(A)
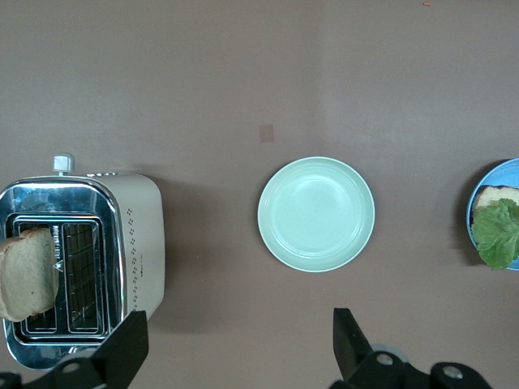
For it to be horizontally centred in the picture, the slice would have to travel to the right.
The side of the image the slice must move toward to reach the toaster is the right.
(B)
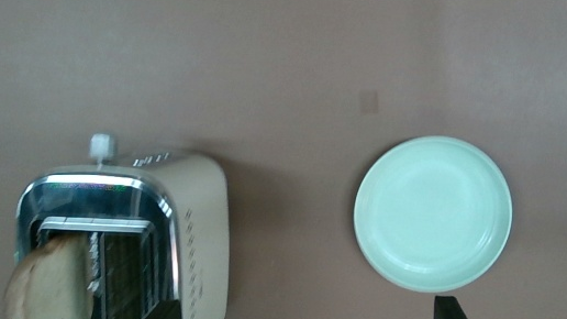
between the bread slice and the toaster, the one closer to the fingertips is the toaster.
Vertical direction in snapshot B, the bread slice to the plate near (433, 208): up.
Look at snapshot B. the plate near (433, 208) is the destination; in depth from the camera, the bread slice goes farther
